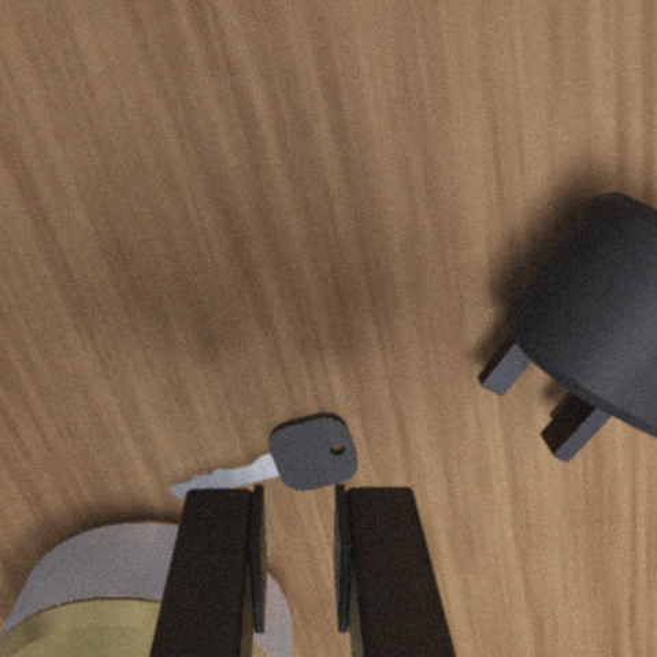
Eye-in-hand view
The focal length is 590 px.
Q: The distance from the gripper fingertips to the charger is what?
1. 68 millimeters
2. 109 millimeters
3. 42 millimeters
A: 1
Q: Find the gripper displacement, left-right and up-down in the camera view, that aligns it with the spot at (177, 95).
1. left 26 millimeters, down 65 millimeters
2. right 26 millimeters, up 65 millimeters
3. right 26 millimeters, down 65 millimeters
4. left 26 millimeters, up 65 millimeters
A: 4
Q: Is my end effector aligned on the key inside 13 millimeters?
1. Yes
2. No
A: 2
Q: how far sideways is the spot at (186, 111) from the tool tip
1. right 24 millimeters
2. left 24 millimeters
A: 2
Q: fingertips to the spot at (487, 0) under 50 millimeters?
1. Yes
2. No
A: 2
